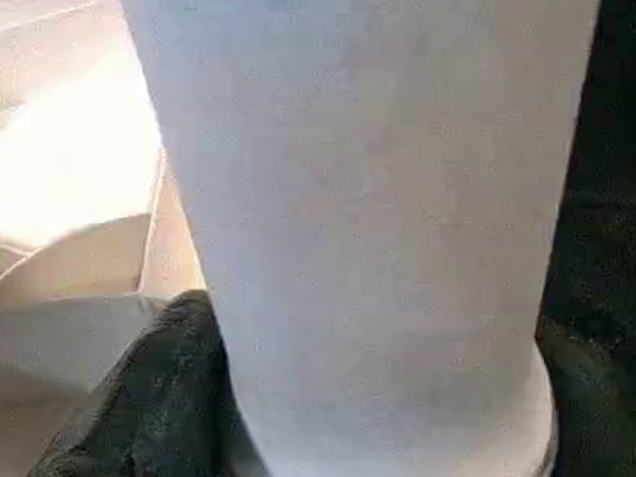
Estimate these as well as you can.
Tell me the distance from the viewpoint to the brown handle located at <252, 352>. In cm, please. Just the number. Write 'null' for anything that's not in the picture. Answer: null
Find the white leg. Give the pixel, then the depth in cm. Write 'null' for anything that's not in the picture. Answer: <363, 183>, 5.0 centimetres
